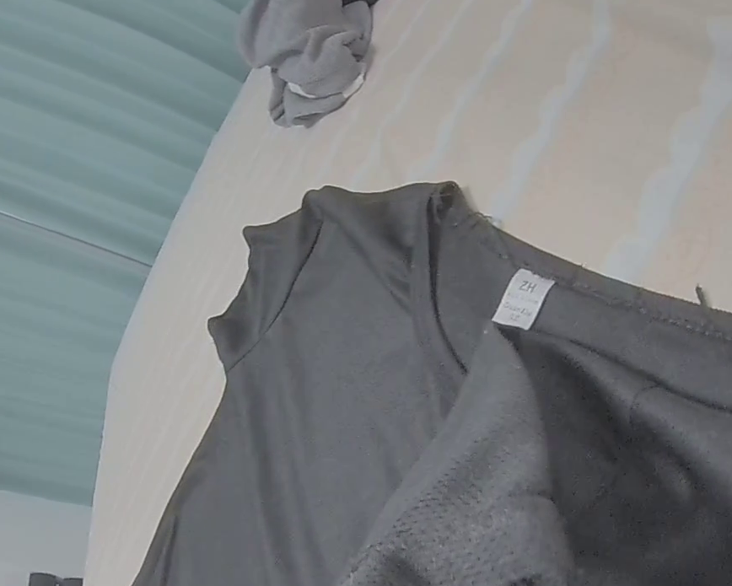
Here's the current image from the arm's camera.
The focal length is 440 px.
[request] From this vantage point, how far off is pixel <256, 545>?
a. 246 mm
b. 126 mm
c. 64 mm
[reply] a
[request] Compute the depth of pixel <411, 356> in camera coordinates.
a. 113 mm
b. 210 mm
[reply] b
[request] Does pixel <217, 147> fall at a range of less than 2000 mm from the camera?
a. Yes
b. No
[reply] a
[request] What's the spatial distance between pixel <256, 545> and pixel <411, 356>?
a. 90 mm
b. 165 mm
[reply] b
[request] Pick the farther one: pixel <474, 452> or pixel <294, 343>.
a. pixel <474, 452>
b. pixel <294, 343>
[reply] b
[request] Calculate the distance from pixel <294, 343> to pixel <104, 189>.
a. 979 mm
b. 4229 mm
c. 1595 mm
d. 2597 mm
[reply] c
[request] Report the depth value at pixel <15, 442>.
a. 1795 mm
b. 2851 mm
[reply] a
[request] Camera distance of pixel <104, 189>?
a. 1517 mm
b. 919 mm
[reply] a
